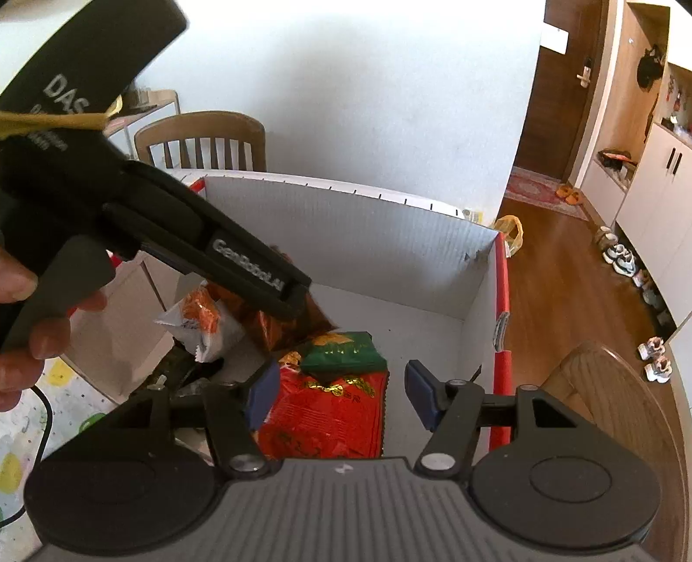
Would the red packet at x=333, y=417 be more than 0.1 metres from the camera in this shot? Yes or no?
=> Yes
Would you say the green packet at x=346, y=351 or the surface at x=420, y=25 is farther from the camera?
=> surface at x=420, y=25
